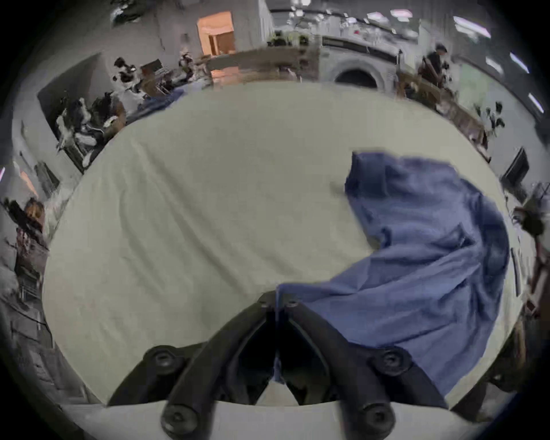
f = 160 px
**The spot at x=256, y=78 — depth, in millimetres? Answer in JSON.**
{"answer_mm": 1167}

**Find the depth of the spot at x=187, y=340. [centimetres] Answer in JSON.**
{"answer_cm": 12.4}

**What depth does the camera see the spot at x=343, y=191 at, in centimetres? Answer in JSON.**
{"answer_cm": 21.5}

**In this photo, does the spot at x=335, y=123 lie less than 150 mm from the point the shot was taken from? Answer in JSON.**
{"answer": false}

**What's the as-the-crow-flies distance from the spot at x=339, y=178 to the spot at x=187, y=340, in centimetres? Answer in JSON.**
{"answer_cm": 28.4}

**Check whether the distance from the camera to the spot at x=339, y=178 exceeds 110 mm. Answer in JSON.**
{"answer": true}

